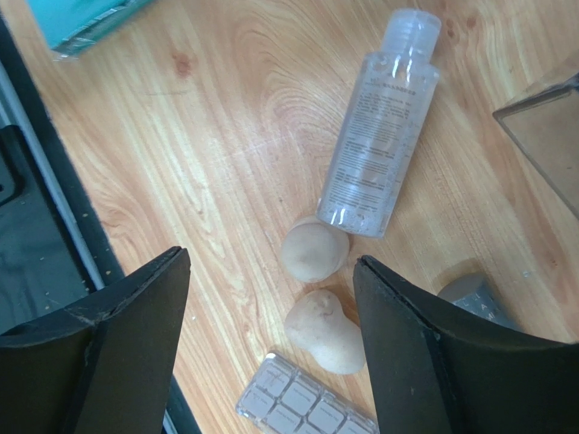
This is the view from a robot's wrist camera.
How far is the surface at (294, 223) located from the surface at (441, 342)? 6.5 inches
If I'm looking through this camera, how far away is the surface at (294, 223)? 9.2 inches
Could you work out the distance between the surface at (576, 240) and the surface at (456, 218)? 2.5 inches
